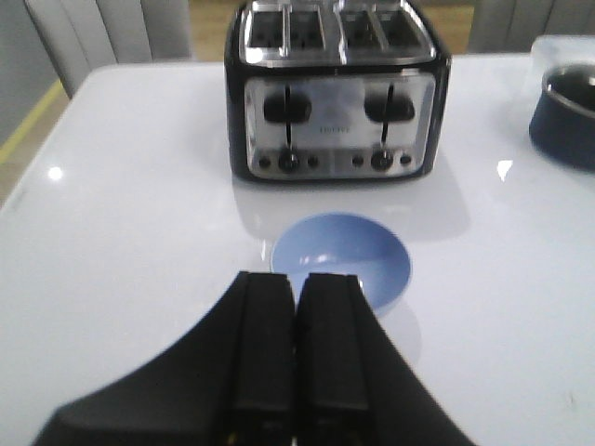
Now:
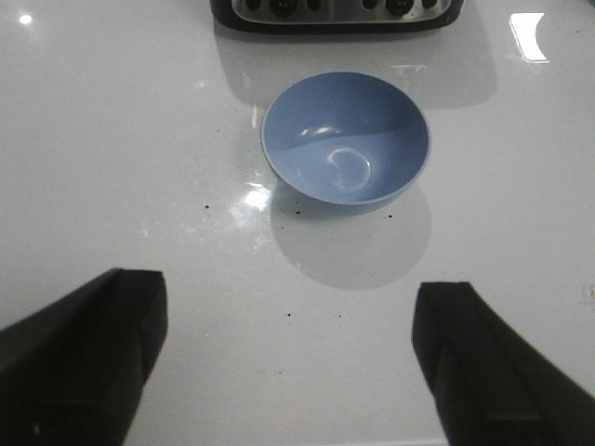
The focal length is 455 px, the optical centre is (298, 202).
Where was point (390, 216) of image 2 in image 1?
hidden
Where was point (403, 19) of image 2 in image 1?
[386, 174]
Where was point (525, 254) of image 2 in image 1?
[507, 370]
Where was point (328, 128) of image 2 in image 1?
[326, 257]
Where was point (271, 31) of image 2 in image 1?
[279, 182]
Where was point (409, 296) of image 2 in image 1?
hidden
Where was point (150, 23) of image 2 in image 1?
[181, 177]
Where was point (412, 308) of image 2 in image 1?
hidden
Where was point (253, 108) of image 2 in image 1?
[262, 242]
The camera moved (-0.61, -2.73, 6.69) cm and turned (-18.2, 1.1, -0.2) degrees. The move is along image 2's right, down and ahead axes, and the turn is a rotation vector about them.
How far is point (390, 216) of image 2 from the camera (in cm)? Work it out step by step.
In image 1: hidden, so can't triangulate
Depth ≈ 39.0 cm
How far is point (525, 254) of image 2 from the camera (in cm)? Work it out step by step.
In image 1: (507, 370)
Lens distortion: small
With the camera's turn undone = (507, 370) rotated by (18.2, -1.1, 0.2) degrees = (484, 218)
Shift in x = 484 - 525 = -41 px
Pixels from centre = 484 - 298 = 186 px
Depth = (focal length · move right - pixels from centre · move ahead) / shift = (455 · (-0.61) - 186 · 6.69) / (-41) = (-277.55 - 1244.34) / (-41) = -1521.89 / (-41) = 37.1 cm
